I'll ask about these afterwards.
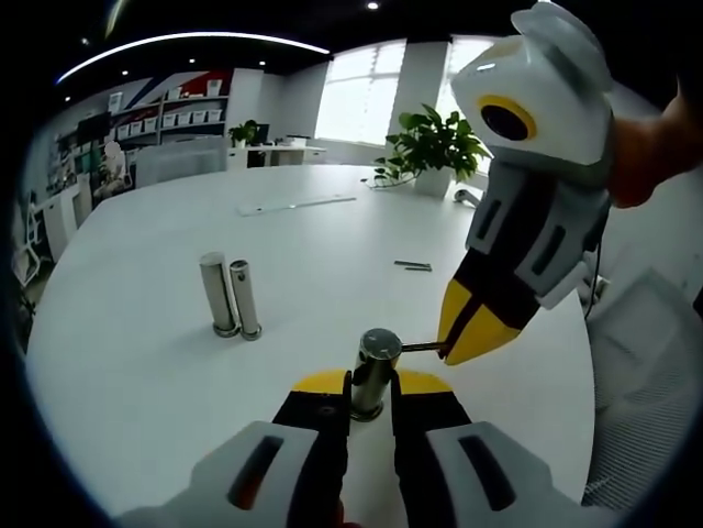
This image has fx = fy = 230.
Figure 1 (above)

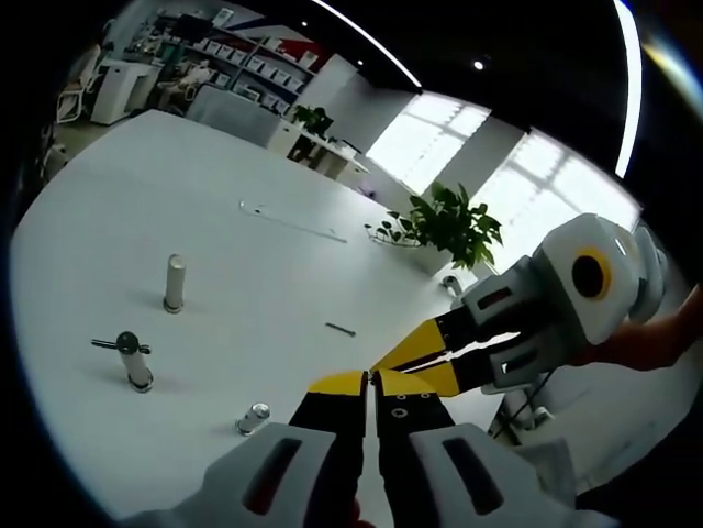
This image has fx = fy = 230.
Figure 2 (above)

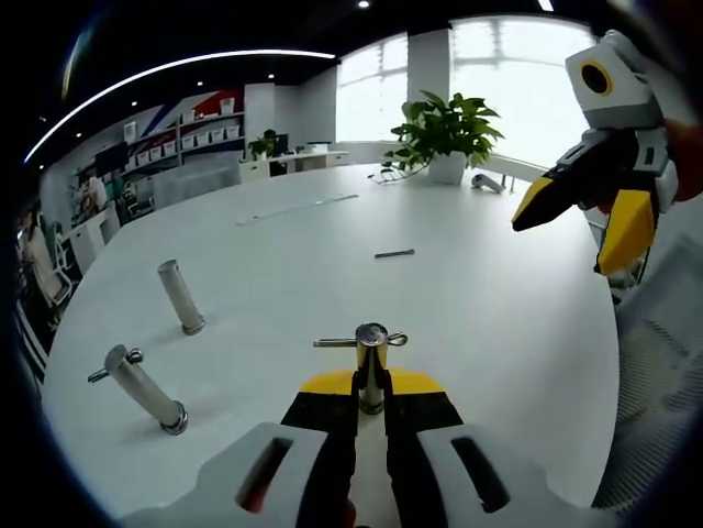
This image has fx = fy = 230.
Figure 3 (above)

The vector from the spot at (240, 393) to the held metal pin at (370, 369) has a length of 9.4 cm.
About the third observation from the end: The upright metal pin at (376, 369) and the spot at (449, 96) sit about 298.7 cm from each other.
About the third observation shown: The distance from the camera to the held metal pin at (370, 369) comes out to 9.9 cm.
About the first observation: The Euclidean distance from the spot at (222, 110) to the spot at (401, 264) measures 533.8 cm.
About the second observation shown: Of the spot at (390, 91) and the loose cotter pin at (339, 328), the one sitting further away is the spot at (390, 91).
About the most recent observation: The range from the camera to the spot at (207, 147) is 341.5 cm.
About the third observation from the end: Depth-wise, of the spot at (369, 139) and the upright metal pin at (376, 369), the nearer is the upright metal pin at (376, 369).
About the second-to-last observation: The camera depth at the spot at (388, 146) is 370.6 cm.
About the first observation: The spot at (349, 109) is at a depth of 312.1 cm.
